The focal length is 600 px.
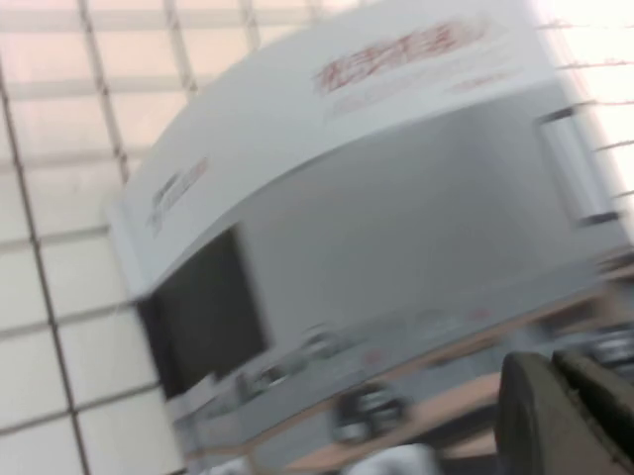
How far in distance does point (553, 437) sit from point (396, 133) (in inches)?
7.27

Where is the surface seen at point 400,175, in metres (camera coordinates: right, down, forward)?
(0.037, -0.029, 0.251)

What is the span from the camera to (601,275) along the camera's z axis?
250 millimetres

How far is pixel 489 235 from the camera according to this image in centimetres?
25.1

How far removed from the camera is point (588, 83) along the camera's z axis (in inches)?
22.56

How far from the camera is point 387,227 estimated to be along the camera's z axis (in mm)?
253

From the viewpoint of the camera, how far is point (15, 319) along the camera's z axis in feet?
0.985

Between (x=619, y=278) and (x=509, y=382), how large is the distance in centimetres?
17.1

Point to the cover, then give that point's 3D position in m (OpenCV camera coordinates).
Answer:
[396, 198], at (0.035, -0.020, 0.252)

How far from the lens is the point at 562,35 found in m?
0.583

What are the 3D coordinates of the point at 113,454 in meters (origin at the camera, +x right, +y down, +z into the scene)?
(-0.096, 0.101, 0.291)

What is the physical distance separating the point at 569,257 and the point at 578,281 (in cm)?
1.0

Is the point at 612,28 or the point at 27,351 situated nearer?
the point at 27,351

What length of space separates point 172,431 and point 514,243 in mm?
190

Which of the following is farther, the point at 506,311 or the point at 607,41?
the point at 607,41

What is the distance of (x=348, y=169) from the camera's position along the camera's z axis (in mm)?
254

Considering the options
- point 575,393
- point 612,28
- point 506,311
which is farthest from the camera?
point 612,28

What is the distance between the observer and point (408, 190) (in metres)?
0.251
